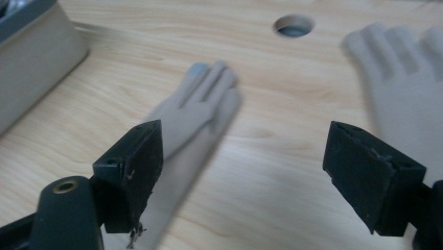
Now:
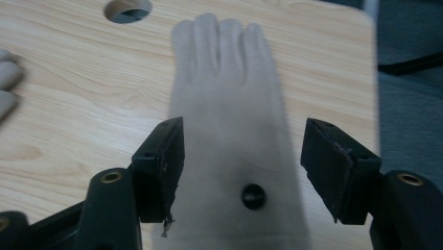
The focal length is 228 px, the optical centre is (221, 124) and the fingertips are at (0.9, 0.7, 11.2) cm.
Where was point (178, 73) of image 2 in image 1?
[368, 72]
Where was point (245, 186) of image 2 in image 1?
out of view
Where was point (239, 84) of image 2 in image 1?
[434, 80]
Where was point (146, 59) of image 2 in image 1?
[328, 64]
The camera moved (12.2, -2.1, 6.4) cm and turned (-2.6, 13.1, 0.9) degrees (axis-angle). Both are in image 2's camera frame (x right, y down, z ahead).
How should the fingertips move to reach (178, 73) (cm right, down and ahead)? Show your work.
In image 1: (368, 72)
Lens distortion: small
Without the rotation = (368, 72) rotated by (2.6, -13.1, -0.9) degrees = (303, 65)
Disparity in x = 303 − 178 = 125 px
Pixels from centre = 303 − 221 = 82 px
Depth = (focal length × move right − pixels from centre × move ahead) ÷ disparity = (228 × 12.2 − 82 × 6.4) ÷ 125 = (2781.6 − 524.8) ÷ 125 = 2256.8 ÷ 125 = 18.1 cm
Right of the camera = (x − centre x) × depth ÷ focal length = (178 − 221) × 18.1 ÷ 228 = -3.4 cm
Down from the camera = (y − centre y) × depth ÷ focal length = (73 − 124) × 18.1 ÷ 228 = -4.0 cm
From the fingertips = (right, down, depth) − fingertips = (-3.4, -4.0, 18.1) − (0.9, 0.7, 11.2) = (-4.3, -4.7, 6.9) cm
Would closing now pinch that exact spot? no
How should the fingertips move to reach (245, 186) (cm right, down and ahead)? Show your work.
In image 1: out of view, so can't triangulate
Estimated depth ≈ 13.2 cm
Right of the camera = (x − centre x) × depth ÷ focal length = (245 − 221) × 13.2 ÷ 228 = 1.4 cm
Down from the camera = (y − centre y) × depth ÷ focal length = (186 − 124) × 13.2 ÷ 228 = 3.6 cm
From the fingertips = (right, down, depth) − fingertips = (1.4, 3.6, 13.2) − (0.9, 0.7, 11.2) = (0.5, 2.9, 2.0) cm
Would closing now pinch that exact spot? no
